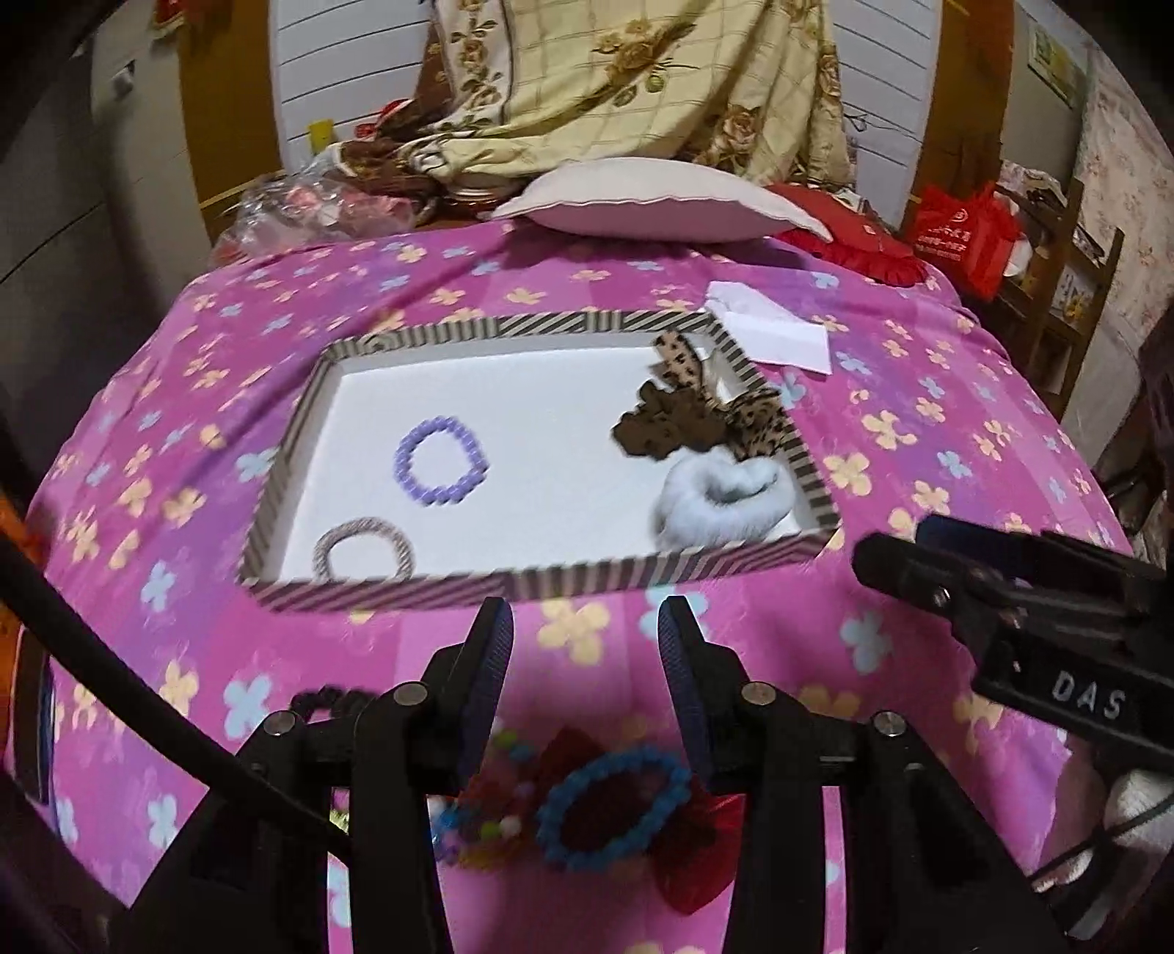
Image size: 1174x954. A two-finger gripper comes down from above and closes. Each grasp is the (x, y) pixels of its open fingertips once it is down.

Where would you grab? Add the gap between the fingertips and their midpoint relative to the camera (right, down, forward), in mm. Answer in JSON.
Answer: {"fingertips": [[380, 481], [497, 445]], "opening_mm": 82, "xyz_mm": [-98, -20, 285]}

